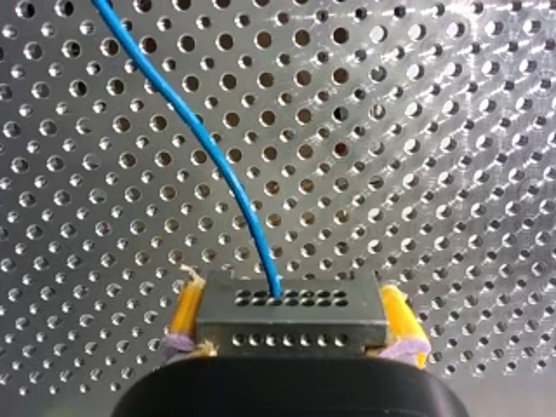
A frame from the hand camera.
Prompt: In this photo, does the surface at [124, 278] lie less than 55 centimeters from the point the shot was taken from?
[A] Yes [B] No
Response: A

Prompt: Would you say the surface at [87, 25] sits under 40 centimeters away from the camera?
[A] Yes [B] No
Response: A

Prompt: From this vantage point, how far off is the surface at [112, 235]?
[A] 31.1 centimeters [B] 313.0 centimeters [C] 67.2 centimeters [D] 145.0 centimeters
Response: A

